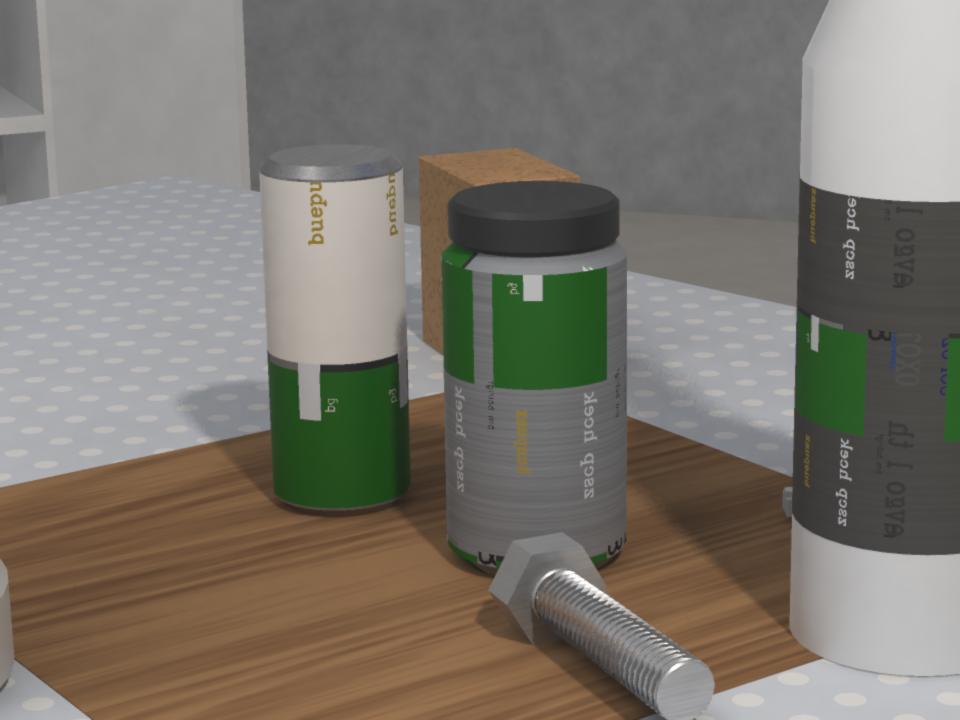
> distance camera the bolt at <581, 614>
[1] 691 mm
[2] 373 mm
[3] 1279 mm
1
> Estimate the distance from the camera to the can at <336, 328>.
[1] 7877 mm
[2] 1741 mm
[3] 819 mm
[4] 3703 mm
3
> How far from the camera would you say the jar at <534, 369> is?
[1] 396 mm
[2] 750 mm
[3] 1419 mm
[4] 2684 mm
2
